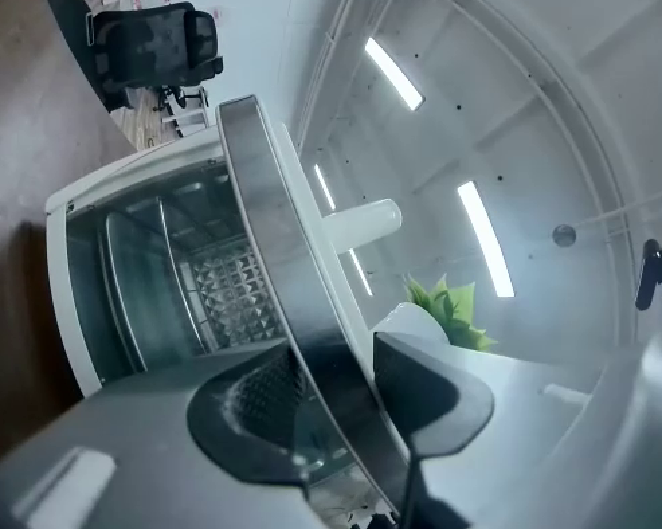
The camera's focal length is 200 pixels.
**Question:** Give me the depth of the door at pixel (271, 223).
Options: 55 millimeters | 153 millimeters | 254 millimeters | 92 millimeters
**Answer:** 92 millimeters

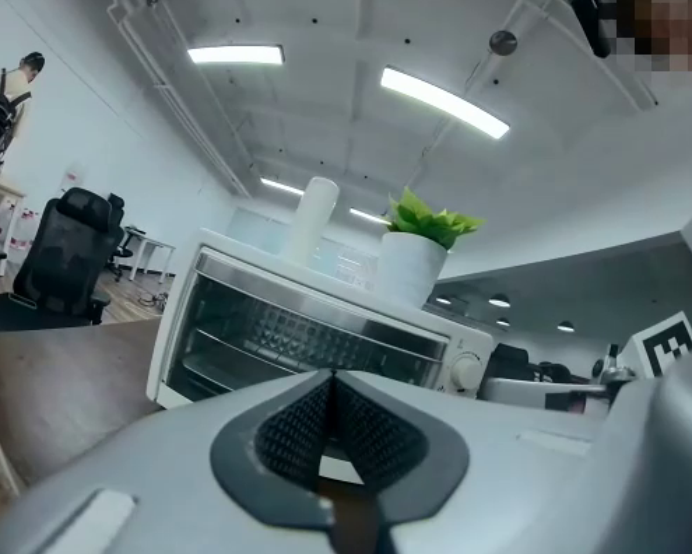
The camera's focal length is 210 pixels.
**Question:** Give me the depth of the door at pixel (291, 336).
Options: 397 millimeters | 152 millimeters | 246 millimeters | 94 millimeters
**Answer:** 246 millimeters

